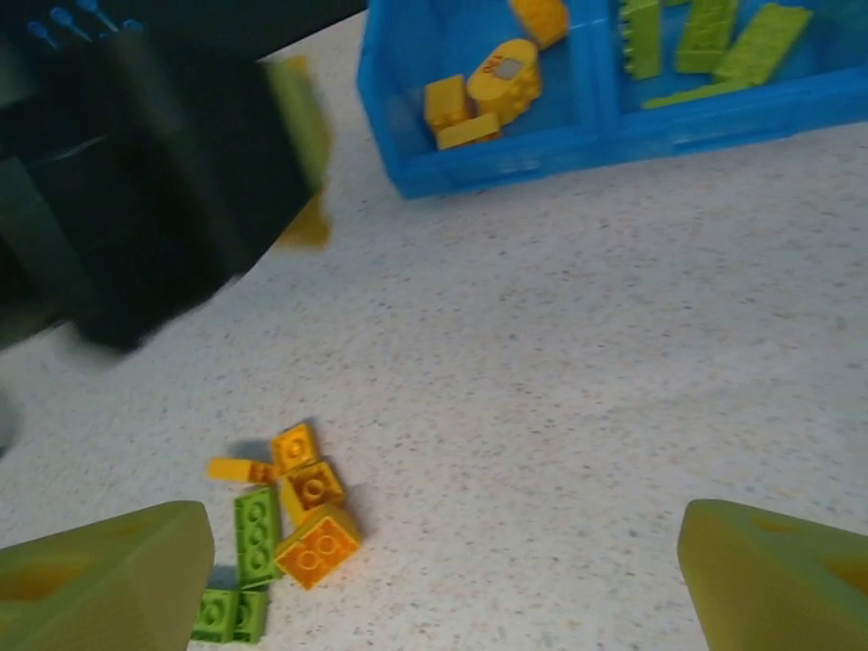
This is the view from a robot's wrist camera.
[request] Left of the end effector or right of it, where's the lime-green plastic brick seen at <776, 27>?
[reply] Right, I think.
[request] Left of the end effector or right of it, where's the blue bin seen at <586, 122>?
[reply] Right, I think.
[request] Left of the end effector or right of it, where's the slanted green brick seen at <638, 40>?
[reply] Right, I think.
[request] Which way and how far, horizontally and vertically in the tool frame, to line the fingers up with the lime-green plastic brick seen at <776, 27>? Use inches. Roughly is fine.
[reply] Move the gripper 9 in to the right and 4 in up.
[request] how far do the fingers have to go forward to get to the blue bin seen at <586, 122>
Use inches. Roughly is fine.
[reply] Roughly 12 in.
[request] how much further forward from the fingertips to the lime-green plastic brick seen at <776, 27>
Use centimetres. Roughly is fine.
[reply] Looks like 34 cm.
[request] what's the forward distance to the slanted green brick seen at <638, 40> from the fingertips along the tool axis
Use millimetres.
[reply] It's 358 mm.
